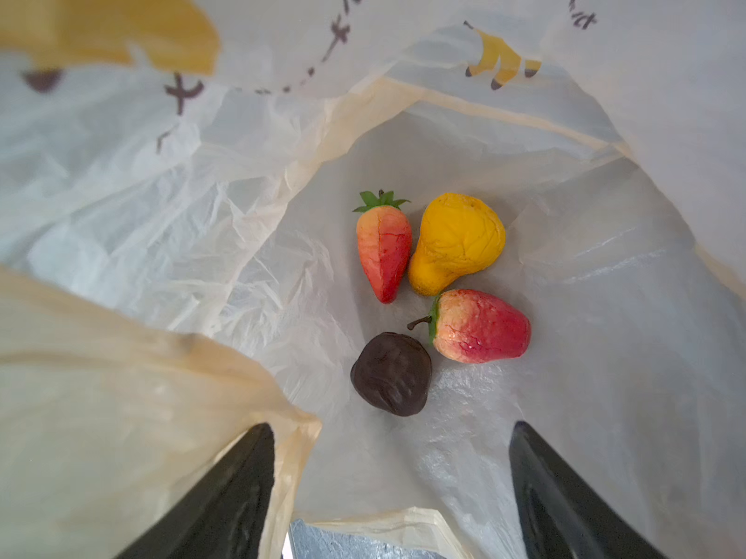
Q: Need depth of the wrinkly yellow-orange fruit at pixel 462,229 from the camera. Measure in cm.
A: 22.1 centimeters
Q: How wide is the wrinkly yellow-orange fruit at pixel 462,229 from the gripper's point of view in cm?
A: 7.1 centimeters
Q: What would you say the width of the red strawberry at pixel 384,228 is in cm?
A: 4.2 centimeters
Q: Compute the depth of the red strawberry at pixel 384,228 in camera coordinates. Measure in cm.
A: 24.4 centimeters
